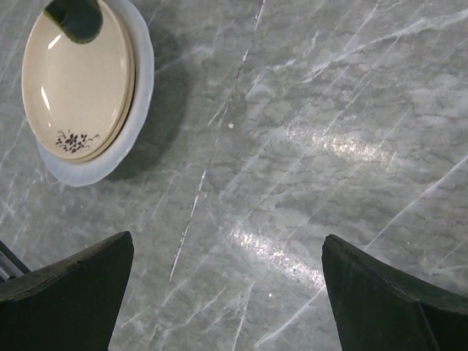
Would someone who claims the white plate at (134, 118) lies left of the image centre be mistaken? no
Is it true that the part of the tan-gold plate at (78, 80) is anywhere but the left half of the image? no
